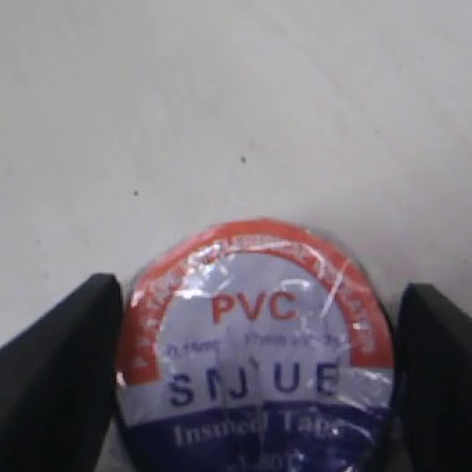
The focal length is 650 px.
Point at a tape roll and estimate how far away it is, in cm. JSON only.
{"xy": [255, 362], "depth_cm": 10.4}
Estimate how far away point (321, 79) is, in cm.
15.0
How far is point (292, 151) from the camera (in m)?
0.145
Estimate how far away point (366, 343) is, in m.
0.108
